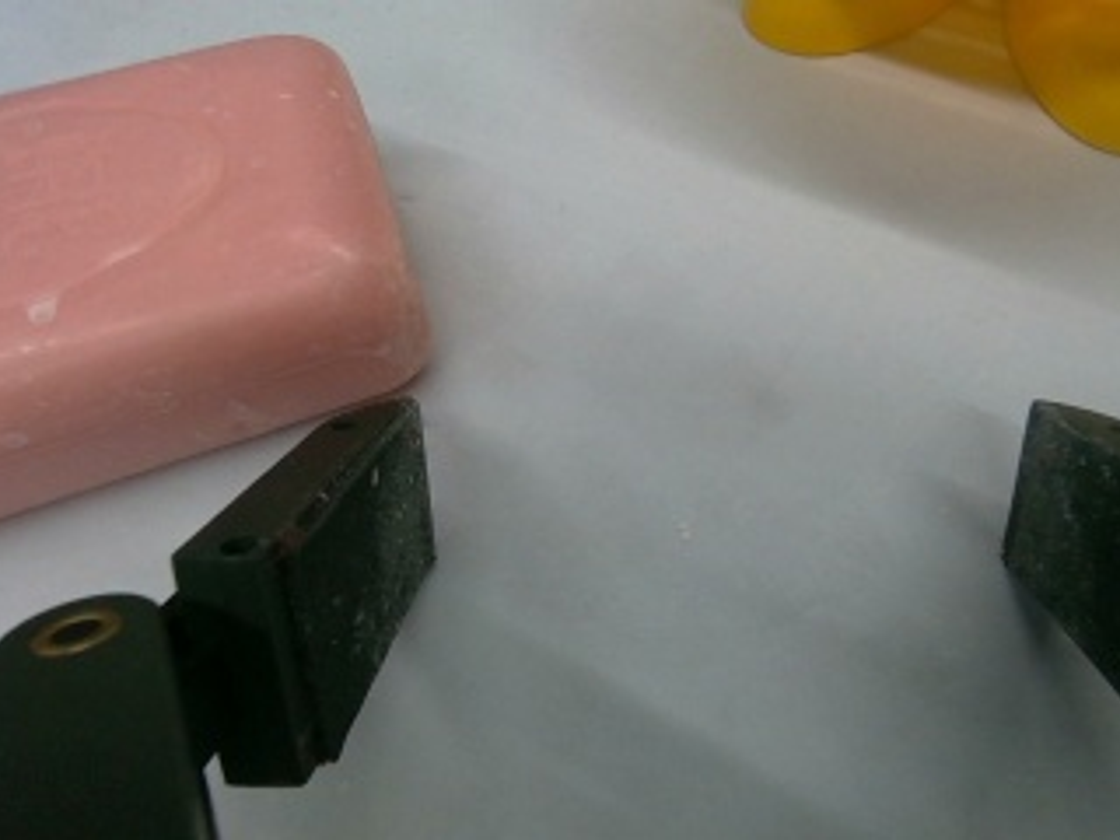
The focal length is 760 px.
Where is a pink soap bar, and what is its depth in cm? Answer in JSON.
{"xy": [169, 292], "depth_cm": 8.7}
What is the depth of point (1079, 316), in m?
0.119
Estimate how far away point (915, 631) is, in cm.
9.7
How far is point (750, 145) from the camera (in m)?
0.136
